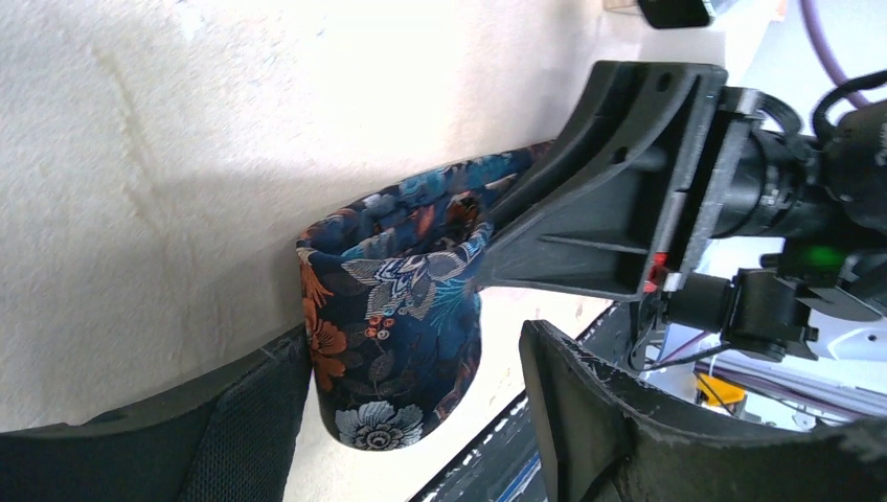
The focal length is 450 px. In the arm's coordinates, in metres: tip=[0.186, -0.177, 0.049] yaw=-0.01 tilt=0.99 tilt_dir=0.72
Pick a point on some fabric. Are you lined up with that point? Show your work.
Fabric: pixel (367, 345)
Where the gripper would land if it went straight down: (426, 331)
Offset right in the picture ≈ -0.026 m
Offset up in the picture ≈ 0.005 m (measured parallel to the ground, though from here the point appears below the landing spot)
Picture right, in the arm's axes = (cos(yaw), sin(yaw)) = (cos(-0.01), sin(-0.01)) = (1.000, -0.010)
Picture up, in the arm's axes = (-sin(yaw), cos(yaw)) = (0.010, 1.000)
Move = offset right * picture right + offset up * picture up = -0.026 * (1.000, -0.010) + 0.005 * (0.010, 1.000) = (-0.026, 0.005) m
Target = tip + move = (0.186, -0.177) + (-0.026, 0.005) = (0.160, -0.172) m
Distance to move = sqrt((-0.026)^2 + 0.005^2) = 0.026 m
Lined up (within 0.02 m)? 0.026 >= 0.02, so no
